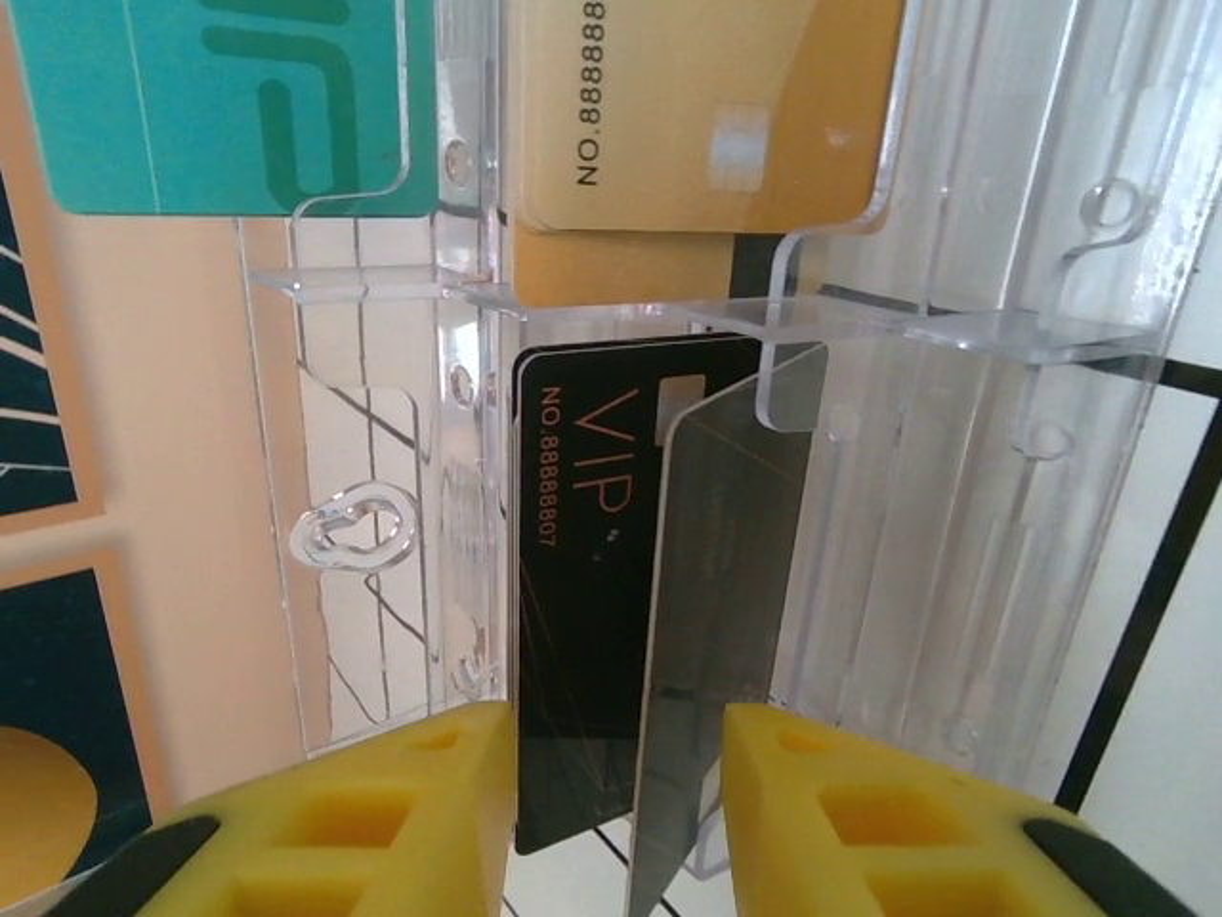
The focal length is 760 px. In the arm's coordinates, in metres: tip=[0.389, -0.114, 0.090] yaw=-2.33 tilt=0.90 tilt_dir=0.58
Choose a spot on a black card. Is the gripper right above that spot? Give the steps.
Black card: pixel (583, 574)
Where the gripper would land: (941, 572)
Gap right in the image ~ -0.023 m
Gap up in the image ~ 0.011 m
Image right, in the arm's axes = (cos(yaw), sin(yaw)) = (cos(-2.33), sin(-2.33)) = (-0.688, -0.725)
Image up, in the arm's axes = (-sin(yaw), cos(yaw)) = (0.725, -0.688)
Move = gap right * image right + gap up * image up = -0.023 * (-0.688, -0.725) + 0.011 * (0.725, -0.688) = (0.024, 0.009) m
Target = tip + move = (0.389, -0.114) + (0.024, 0.009) = (0.413, -0.105) m
Length of the move = sqrt(0.024**2 + 0.009**2) = 0.026 m
Lined up (within 0.02 m)? 0.026 >= 0.02, so no
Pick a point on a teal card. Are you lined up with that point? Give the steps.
Teal card: pixel (210, 96)
Where the gripper would land: (941, 572)
Gap right in the image ~ -0.065 m
Gap up in the image ~ 0.080 m
Image right, in the arm's axes = (cos(yaw), sin(yaw)) = (cos(-2.33), sin(-2.33)) = (-0.688, -0.725)
Image up, in the arm's axes = (-sin(yaw), cos(yaw)) = (0.725, -0.688)
Move = gap right * image right + gap up * image up = -0.065 * (-0.688, -0.725) + 0.080 * (0.725, -0.688) = (0.103, -0.008) m
Target = tip + move = (0.389, -0.114) + (0.103, -0.008) = (0.492, -0.122) m
Length of the move = sqrt(0.103**2 + (-0.008)**2) = 0.103 m
Lined up (within 0.02 m)? 0.103 >= 0.02, so no
